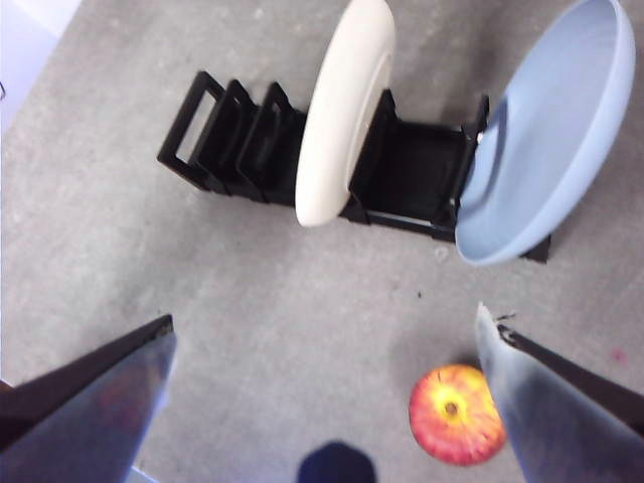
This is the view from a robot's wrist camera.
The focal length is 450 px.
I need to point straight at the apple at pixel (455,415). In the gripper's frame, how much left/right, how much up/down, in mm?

89 mm to the right, then 160 mm down.

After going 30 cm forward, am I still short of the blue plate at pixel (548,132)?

No.

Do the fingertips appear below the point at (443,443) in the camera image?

No.

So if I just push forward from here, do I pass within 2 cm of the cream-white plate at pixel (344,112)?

No.

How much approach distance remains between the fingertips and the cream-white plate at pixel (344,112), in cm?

Approximately 20.1 cm.

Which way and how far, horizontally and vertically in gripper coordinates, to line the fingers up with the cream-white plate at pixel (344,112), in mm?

10 mm to the right, then 42 mm up.

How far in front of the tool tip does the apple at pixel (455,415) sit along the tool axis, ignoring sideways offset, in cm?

Approximately 14.0 cm.

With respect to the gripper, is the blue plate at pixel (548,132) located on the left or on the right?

Right.

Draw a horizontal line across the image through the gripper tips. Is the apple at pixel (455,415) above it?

No.

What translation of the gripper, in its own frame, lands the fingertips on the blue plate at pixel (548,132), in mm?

166 mm to the right, then 24 mm up, then 236 mm forward.

